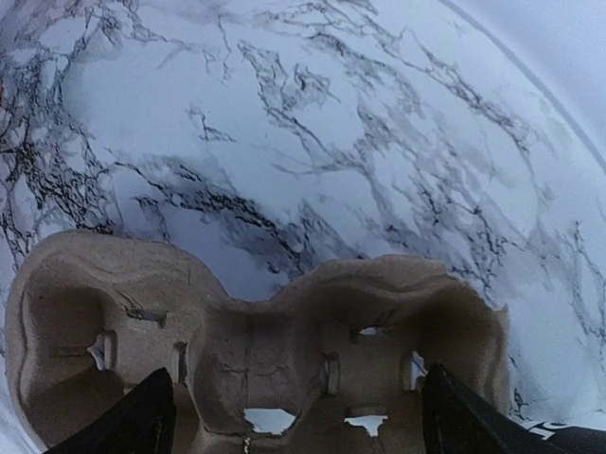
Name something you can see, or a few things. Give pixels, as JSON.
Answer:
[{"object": "brown pulp cup carrier", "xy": [256, 331]}]

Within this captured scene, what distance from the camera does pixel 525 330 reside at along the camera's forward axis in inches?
5.93

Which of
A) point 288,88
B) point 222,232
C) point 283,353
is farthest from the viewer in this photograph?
point 288,88

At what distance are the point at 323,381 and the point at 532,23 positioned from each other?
0.986 ft

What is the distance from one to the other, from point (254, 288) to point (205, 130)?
8.8 centimetres

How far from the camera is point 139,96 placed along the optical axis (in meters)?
0.17

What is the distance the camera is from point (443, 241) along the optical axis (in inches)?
6.30

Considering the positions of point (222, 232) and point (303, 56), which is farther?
point (303, 56)

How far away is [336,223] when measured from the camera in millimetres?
160

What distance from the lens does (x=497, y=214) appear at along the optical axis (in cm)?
16.5

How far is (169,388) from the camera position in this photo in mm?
90

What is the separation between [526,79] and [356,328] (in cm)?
22.7

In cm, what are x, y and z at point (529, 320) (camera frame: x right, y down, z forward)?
(13.8, 5.6, 15.2)

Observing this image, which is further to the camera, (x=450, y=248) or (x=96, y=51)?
(x=96, y=51)

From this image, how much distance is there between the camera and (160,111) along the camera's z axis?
170 millimetres

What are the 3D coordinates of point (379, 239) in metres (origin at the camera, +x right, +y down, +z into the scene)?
(0.042, 0.008, 0.159)

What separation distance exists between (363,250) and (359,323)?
3.7 cm

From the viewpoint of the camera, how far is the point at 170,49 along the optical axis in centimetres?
18.1
